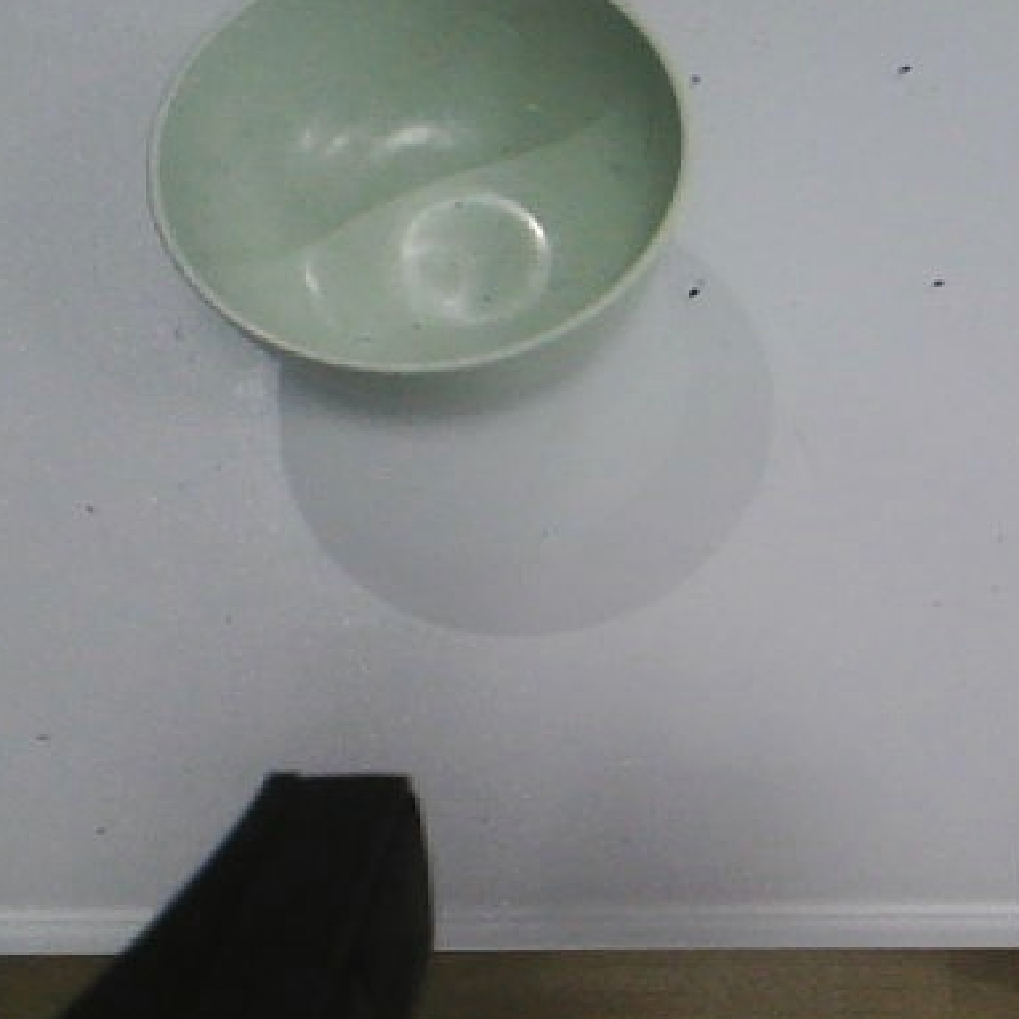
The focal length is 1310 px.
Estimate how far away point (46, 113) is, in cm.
40.4
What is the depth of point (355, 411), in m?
0.365
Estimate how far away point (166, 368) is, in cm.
36.9
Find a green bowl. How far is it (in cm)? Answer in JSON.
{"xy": [419, 155], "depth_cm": 40.4}
